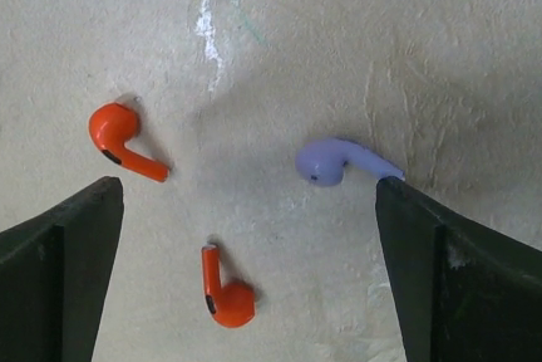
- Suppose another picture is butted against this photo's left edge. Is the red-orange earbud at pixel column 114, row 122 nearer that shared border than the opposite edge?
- yes
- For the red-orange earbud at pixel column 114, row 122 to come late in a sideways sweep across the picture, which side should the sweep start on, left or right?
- right
